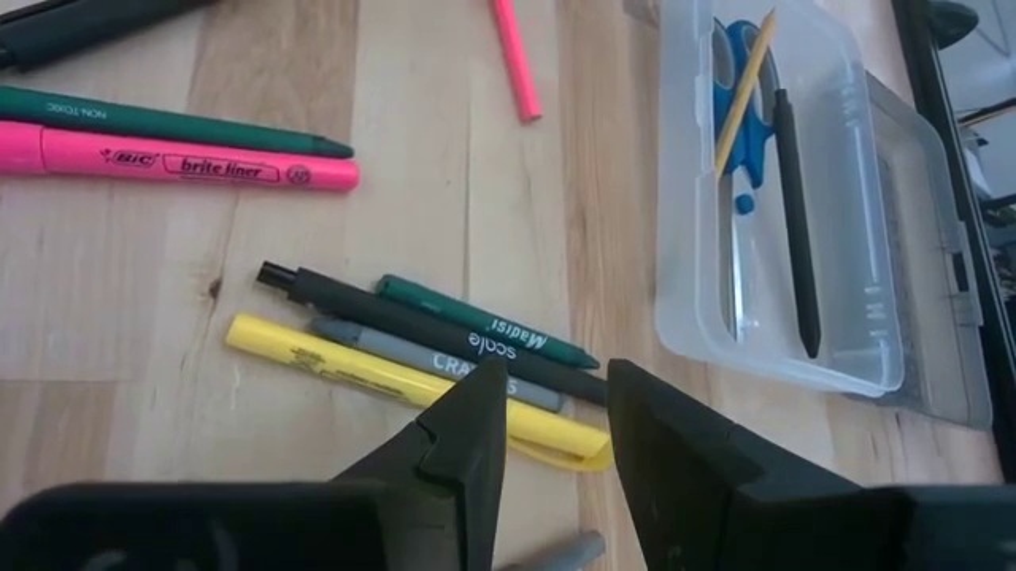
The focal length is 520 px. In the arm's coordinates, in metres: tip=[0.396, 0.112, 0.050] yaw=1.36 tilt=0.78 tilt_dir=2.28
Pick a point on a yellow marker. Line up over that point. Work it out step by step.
Yellow marker: pixel (397, 381)
Where the gripper would land: (435, 389)
Gap right in the picture ≈ -0.016 m
Gap up in the picture ≈ 0.002 m
Picture right, in the arm's axes = (cos(yaw), sin(yaw)) = (cos(1.36), sin(1.36)) = (0.209, 0.978)
Picture up, in the arm's axes = (-sin(yaw), cos(yaw)) = (-0.978, 0.209)
Move = gap right × picture right + gap up × picture up = -0.016 × (0.209, 0.978) + 0.002 × (-0.978, 0.209) = (-0.005, -0.015) m
New position = tip + move = (0.396, 0.112) + (-0.005, -0.015) = (0.391, 0.097) m
Distance to move = √((-0.005)² + (-0.015)²) = 0.016 m
Lined up already (within 0.02 m)? 0.016 < 0.02, so yes
